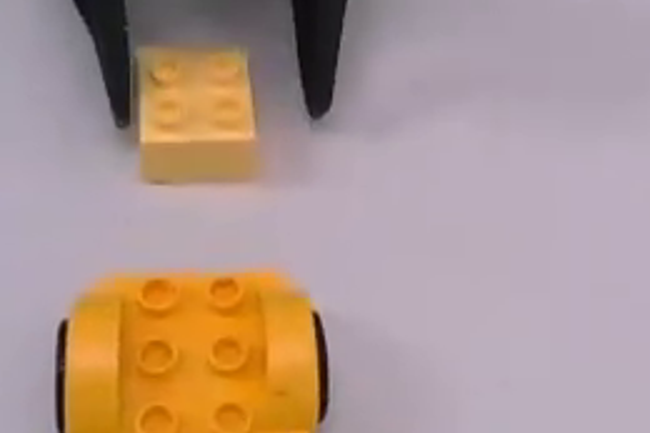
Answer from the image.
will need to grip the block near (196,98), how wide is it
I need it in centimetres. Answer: ~3.2 centimetres
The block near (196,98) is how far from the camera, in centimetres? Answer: ~27.9 centimetres
